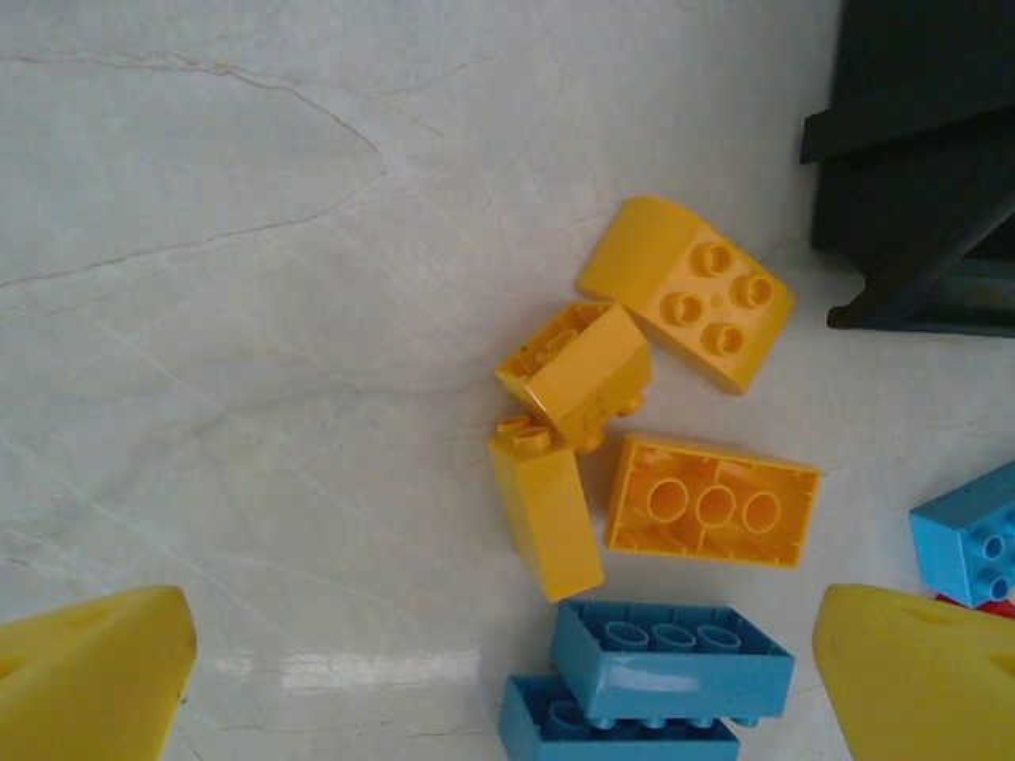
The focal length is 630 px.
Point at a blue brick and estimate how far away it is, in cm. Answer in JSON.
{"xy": [735, 677], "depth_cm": 17.6}
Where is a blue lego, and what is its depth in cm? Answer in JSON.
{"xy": [963, 530], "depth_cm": 20.7}
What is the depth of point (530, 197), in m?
0.175
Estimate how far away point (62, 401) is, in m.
0.153
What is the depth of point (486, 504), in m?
0.184
